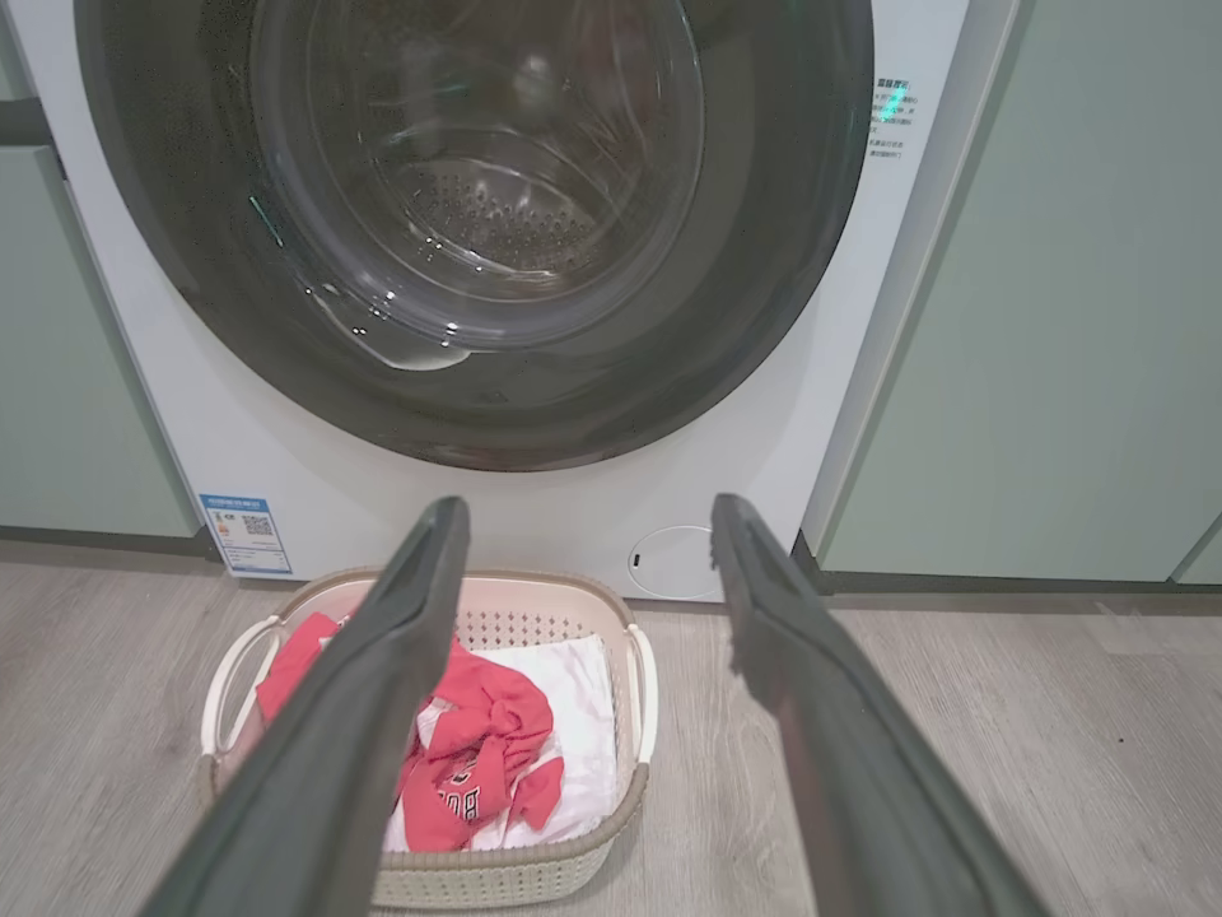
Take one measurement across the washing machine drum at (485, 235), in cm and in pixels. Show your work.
Real size: about 47.0 cm
Edge pixels: (144, 235), (838, 235)
Size in the image = 838 - 144 = 694 px
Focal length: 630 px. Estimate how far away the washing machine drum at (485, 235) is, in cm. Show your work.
Distance from the camera = focal length * real size / size in the image = 630 * 47.0 / 694 = 42.7 cm
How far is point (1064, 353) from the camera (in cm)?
51.7
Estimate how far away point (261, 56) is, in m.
0.400
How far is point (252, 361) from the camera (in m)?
0.484
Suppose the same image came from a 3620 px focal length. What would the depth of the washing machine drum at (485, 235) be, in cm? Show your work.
Distance from the camera = focal length * real size / size in the image = 3620 * 47.0 / 694 = 245.2 cm
